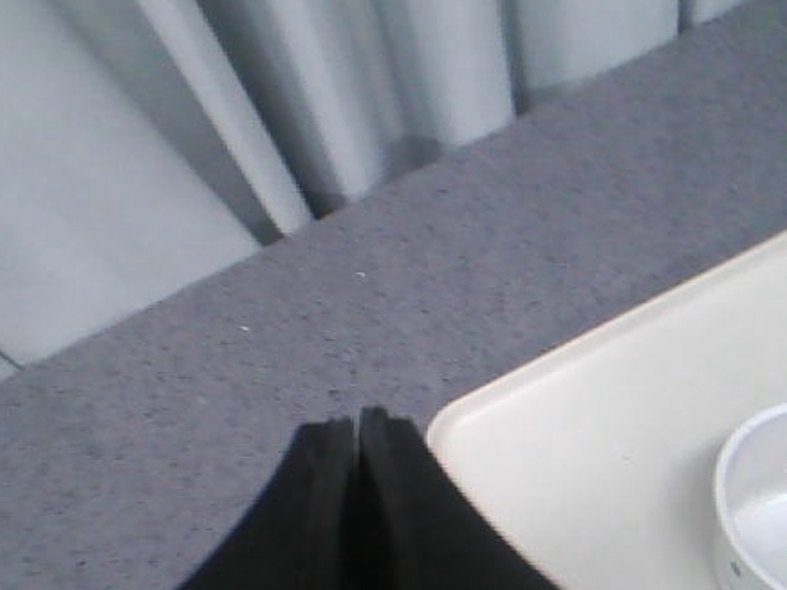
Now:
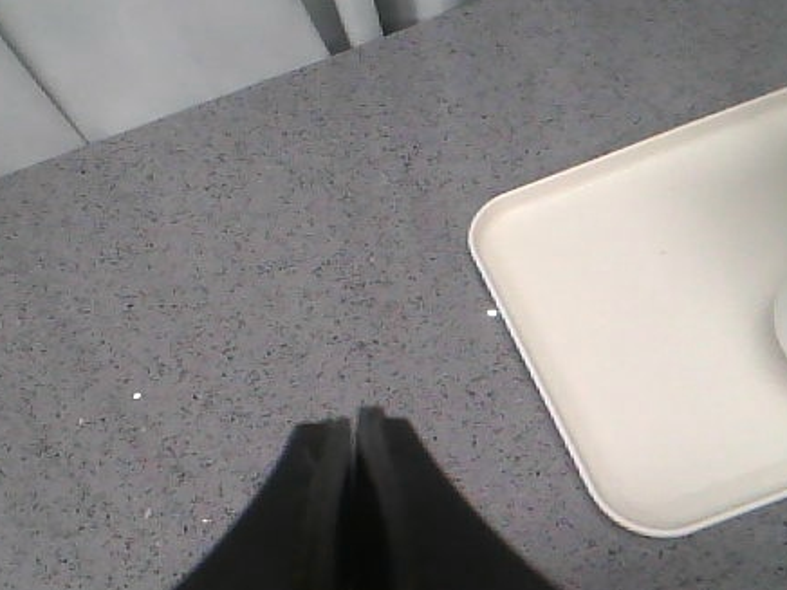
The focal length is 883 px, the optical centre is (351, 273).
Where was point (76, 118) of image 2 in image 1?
[4, 348]
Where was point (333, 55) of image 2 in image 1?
[263, 247]
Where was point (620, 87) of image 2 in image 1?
[556, 268]
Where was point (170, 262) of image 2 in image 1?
[117, 506]
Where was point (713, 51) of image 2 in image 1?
[644, 222]
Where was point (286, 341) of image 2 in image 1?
out of view
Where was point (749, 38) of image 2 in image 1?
[678, 206]
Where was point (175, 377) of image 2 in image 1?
out of view
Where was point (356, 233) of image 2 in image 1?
hidden
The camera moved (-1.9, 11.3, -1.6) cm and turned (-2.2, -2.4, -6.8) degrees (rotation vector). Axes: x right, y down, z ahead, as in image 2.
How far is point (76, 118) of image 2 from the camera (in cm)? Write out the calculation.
Match in image 1: (4, 348)
Lens distortion: small
Without the rotation = (4, 348) rotated by (2.2, 2.4, 6.8) degrees = (42, 274)
Disparity in y = 274 − 118 = 156 px
Pixels from centre = 274 − 273 = 1 px
Depth = (focal length × move down − pixels from centre × move ahead) ÷ disparity = (883 × 11.3 − 1 × (-1.6)) ÷ 156 = (9977.9 − (-1.6)) ÷ 156 = 9979.5 ÷ 156 = 64.0 cm
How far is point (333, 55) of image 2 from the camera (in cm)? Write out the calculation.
Match in image 1: (263, 247)
Lens distortion: small
Without the rotation = (263, 247) rotated by (2.2, 2.4, 6.8) degrees = (306, 205)
Disparity in y = 205 − 55 = 150 px
Pixels from centre = 205 − 273 = -68 px
Depth = (focal length × move down − pixels from centre × move ahead) ÷ disparity = (883 × 11.3 − (-68) × (-1.6)) ÷ 150 = (9977.9 − 108.8) ÷ 150 = 9869.1 ÷ 150 = 65.8 cm
